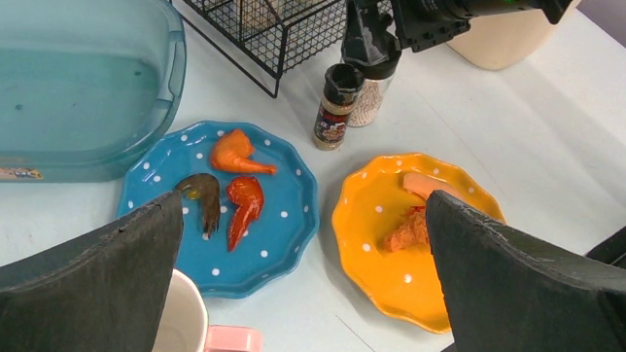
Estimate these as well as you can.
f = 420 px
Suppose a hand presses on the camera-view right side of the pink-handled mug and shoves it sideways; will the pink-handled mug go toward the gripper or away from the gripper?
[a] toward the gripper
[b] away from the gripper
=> b
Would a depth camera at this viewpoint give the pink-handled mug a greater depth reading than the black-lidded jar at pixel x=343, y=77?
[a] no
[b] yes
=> a
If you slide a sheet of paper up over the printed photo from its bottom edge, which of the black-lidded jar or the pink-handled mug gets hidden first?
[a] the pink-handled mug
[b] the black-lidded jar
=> a
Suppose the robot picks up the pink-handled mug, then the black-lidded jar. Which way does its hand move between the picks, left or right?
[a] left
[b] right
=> b
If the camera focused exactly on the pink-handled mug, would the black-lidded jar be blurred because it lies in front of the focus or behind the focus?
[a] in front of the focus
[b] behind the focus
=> b
